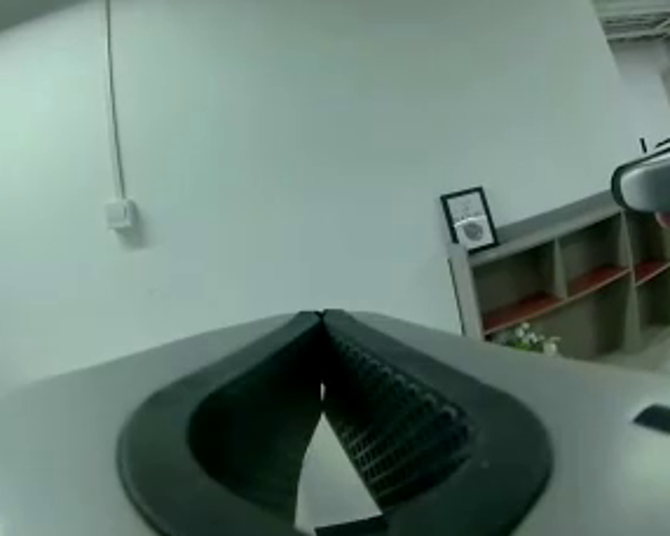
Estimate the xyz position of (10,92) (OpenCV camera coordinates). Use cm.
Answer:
(-125.4, -56.4, 93.3)

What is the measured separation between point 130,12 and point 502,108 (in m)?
1.41

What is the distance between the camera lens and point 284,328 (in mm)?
110

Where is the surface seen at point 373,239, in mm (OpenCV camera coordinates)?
(121, -86, 1122)

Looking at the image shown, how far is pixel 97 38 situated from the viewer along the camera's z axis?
0.93 meters

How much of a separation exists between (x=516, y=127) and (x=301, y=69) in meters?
0.79

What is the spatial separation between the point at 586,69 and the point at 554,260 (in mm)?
809

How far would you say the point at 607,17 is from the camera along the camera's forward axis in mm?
2583

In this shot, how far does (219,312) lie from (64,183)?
694 millimetres

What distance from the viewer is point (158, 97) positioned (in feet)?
3.24

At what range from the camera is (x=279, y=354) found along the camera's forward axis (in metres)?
0.10

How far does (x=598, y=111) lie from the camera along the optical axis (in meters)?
1.13

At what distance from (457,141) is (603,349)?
97.7cm

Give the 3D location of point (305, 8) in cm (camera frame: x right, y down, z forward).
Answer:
(-9.8, -87.0, 97.2)

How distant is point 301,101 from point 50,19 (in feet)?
3.54

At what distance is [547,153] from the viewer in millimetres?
1132

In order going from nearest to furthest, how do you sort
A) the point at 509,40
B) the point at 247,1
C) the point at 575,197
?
the point at 247,1 < the point at 509,40 < the point at 575,197

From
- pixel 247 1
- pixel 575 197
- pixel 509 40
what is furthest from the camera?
pixel 575 197

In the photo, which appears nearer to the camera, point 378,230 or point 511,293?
point 378,230

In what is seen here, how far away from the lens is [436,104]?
1.06 meters

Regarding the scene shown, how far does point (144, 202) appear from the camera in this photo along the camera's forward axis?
104.8 cm

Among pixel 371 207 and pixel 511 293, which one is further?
pixel 511 293
